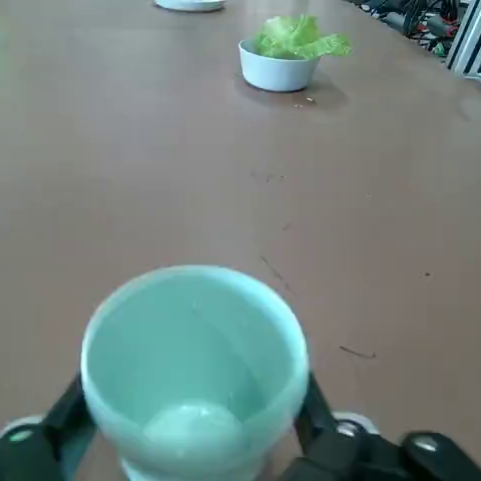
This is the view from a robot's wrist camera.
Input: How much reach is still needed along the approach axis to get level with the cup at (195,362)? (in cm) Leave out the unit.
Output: 0.6
